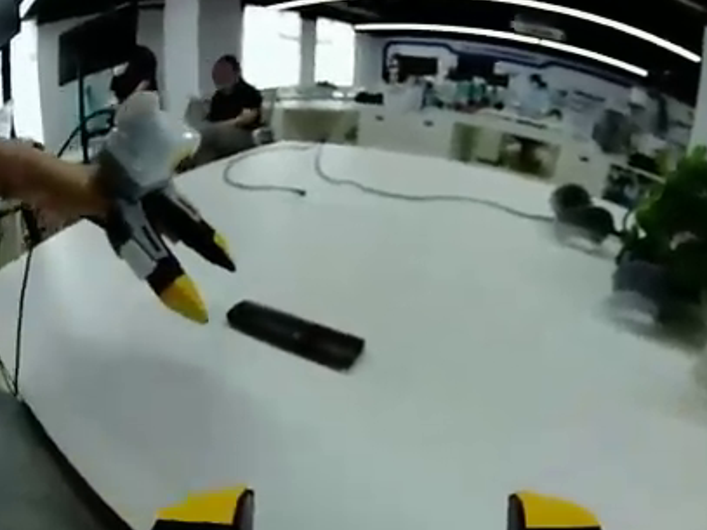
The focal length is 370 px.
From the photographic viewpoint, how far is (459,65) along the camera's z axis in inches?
192.22

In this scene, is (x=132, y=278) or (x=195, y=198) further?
(x=195, y=198)

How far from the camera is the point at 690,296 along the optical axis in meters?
0.341

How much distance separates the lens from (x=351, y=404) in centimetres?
28.8

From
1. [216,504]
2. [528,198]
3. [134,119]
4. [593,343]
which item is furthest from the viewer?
[528,198]

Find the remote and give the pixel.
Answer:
(294,334)

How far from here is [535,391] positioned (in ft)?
0.962

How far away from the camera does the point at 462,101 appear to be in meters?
4.914

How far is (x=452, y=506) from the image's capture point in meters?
0.202

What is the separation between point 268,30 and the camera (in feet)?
14.519

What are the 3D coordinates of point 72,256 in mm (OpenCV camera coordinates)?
(-531, -38, 544)

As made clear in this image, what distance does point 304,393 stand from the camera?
29.6cm

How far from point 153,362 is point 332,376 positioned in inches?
7.28

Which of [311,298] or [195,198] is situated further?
[195,198]

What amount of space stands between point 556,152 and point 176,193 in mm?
2726

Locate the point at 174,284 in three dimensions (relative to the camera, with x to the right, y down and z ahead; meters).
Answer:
(-0.153, 0.012, 0.288)

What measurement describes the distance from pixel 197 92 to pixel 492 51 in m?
4.171

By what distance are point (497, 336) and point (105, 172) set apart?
41.3cm
